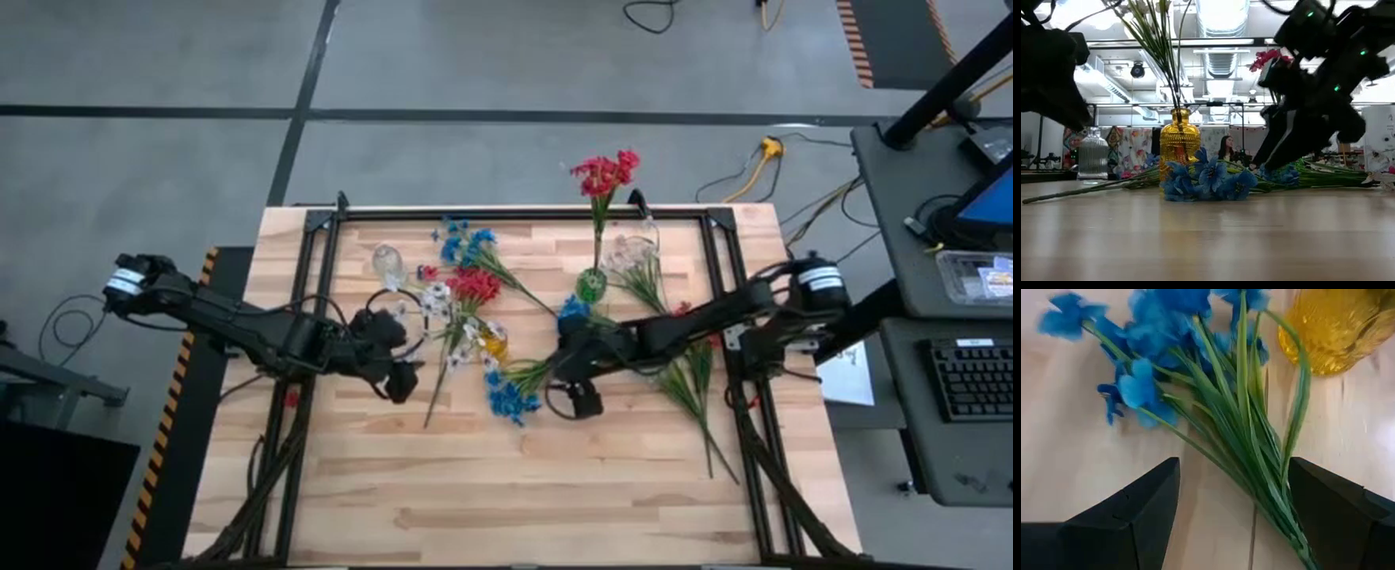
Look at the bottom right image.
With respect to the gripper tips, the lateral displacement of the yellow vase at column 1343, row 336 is 6.2 cm right.
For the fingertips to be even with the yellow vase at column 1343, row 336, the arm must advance 5.8 cm.
